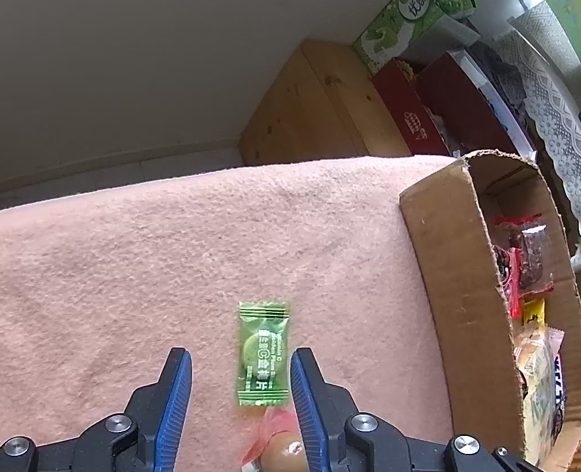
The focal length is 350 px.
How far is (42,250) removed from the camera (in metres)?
0.119

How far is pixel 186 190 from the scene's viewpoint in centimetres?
16.0

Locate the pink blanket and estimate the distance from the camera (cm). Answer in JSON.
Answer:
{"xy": [21, 299], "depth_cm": 10.9}

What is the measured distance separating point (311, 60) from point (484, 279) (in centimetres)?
65.4

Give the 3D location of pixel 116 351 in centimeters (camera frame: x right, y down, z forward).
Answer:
(-7.0, 4.6, 12.2)

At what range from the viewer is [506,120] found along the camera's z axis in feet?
2.292

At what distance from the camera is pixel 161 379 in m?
0.092

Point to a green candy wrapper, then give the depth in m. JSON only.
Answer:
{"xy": [260, 355], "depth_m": 0.147}

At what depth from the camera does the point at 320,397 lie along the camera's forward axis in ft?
0.289

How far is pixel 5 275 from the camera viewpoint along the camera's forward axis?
0.108 meters

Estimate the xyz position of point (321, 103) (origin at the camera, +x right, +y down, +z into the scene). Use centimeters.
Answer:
(7.1, -27.7, 69.0)

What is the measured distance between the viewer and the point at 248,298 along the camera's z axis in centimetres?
15.8

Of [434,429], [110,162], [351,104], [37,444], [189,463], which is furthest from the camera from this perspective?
[110,162]

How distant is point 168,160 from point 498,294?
0.925 metres

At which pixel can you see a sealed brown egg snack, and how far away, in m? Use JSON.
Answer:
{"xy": [283, 460], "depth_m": 0.127}

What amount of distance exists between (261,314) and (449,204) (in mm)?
125

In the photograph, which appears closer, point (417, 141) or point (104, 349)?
point (104, 349)

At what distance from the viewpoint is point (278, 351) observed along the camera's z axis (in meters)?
0.151

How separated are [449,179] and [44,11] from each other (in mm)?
551

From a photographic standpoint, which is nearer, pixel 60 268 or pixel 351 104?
pixel 60 268
